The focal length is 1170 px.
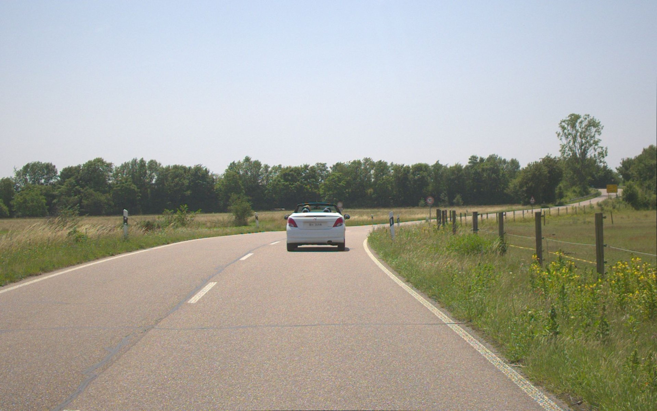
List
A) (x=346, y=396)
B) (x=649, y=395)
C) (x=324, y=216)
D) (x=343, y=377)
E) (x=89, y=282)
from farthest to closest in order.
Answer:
(x=324, y=216) → (x=89, y=282) → (x=343, y=377) → (x=346, y=396) → (x=649, y=395)

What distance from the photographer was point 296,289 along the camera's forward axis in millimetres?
18849

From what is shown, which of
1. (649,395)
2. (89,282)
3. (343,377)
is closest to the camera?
(649,395)

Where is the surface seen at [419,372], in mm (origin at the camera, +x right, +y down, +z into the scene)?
(794, 1448, 10002)

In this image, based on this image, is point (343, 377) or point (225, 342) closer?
point (343, 377)

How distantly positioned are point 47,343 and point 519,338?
476cm

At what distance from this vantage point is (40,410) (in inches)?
325

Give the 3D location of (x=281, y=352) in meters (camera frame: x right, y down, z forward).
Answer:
(-0.43, 1.44, 11.28)

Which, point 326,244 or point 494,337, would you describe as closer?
point 494,337

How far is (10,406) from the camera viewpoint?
836 cm

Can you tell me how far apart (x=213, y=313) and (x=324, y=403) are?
663cm

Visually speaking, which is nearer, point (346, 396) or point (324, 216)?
point (346, 396)

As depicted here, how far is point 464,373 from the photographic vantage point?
1000 centimetres

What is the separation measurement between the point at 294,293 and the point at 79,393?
9260mm

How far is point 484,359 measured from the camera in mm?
10849

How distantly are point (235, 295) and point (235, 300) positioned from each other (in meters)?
0.68

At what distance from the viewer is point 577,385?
8496 millimetres

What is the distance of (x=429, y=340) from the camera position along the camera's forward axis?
1216cm

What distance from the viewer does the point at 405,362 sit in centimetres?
1073

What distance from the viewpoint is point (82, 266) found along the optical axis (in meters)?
24.8

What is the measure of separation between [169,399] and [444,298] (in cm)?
861

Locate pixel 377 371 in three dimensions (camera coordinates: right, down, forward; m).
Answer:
(0.44, 1.44, 10.00)

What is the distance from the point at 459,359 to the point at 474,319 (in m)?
2.91
